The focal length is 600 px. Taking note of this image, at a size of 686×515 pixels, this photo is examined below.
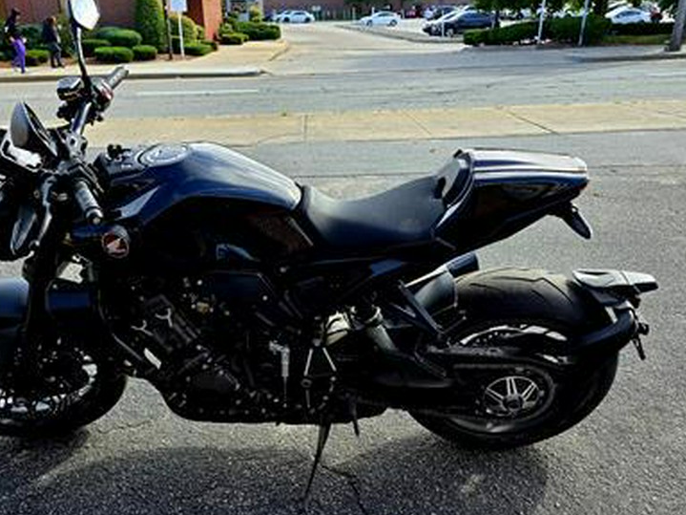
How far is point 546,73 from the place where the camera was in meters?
16.8

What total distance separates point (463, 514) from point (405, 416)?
2.08 ft

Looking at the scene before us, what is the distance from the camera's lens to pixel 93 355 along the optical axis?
2.37m

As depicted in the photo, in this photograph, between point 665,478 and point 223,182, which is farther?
point 665,478

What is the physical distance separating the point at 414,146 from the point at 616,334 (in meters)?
6.05

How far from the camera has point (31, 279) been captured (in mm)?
2166

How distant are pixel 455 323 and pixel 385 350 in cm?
28

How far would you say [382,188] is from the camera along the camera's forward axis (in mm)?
6226

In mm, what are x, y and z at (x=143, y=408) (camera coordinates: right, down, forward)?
(-980, 741, 2889)

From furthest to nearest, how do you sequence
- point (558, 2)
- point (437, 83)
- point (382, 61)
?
point (558, 2) > point (382, 61) > point (437, 83)

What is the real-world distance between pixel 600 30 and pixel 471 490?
27.9m

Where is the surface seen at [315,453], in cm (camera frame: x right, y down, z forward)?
(-12, 84, 256)

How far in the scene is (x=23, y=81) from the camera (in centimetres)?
1815

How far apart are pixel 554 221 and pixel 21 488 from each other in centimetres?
463

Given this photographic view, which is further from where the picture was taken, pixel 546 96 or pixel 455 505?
pixel 546 96

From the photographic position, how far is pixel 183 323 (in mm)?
2141

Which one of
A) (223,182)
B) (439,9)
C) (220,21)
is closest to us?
(223,182)

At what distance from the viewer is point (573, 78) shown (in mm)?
15316

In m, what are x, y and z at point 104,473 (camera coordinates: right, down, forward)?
(-1.00, 0.91, 2.45)

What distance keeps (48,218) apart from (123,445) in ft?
4.02

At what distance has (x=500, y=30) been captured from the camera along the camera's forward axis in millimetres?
27826

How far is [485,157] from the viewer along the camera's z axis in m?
2.10
